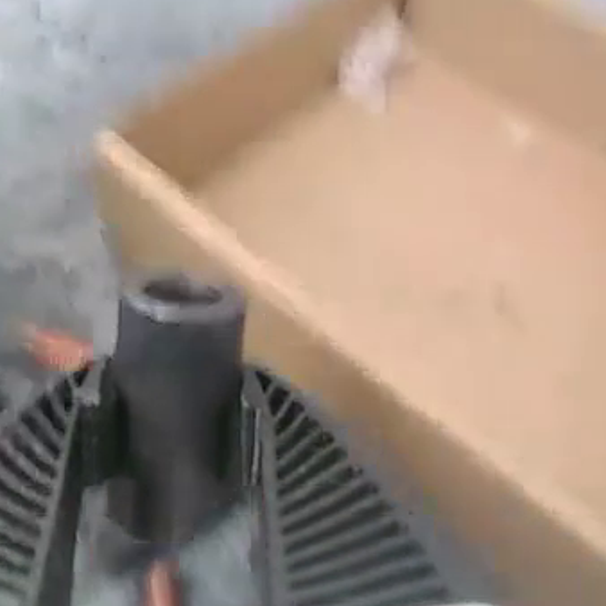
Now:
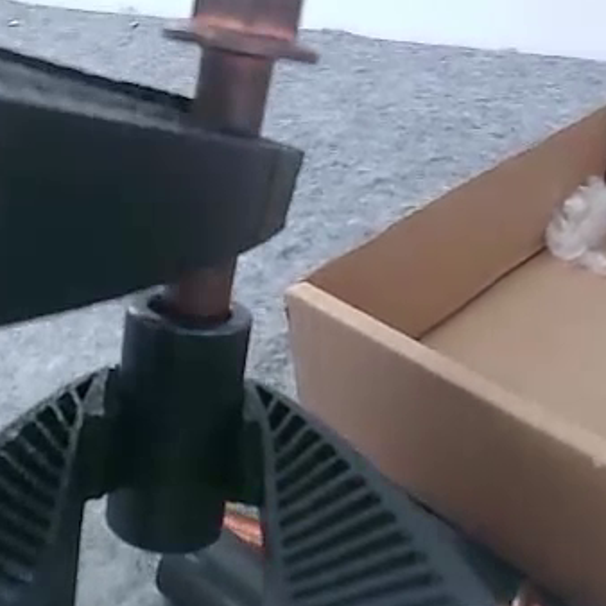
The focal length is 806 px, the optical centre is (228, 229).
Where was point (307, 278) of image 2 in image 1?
[118, 126]
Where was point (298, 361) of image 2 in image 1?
[100, 203]
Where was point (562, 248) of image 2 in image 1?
[348, 81]
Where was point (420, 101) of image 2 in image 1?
out of view
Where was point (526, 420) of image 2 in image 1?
[266, 287]
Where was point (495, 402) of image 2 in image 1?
[247, 270]
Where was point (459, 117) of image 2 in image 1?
out of view
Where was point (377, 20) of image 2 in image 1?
out of view
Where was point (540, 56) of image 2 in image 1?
out of view
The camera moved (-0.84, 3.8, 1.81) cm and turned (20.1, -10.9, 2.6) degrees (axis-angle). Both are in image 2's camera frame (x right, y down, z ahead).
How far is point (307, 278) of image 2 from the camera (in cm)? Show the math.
Match in image 1: (118, 126)
Lens distortion: small
Without the rotation = (118, 126) rotated by (-20.1, 10.9, -2.6) degrees = (275, 415)
Shift in y = 415 - 278 = 137 px
Pixels from centre = 415 - 229 = 186 px
Depth = (focal length * move down - pixels from centre * move ahead) / shift = (806 * 3.8 - 186 * 1.81) / 137 = (3062.8 - 336.66) / 137 = 2726.14 / 137 = 19.9 cm
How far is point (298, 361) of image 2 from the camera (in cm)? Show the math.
Match in image 1: (100, 203)
Lens distortion: small
Without the rotation = (100, 203) rotated by (-20.1, 10.9, -2.6) degrees = (259, 497)
Shift in y = 497 - 361 = 136 px
Pixels from centre = 497 - 229 = 268 px
Depth = (focal length * move down - pixels from centre * move ahead) / shift = (806 * 3.8 - 268 * 1.81) / 136 = (3062.8 - 485.08) / 136 = 2577.72 / 136 = 19.0 cm
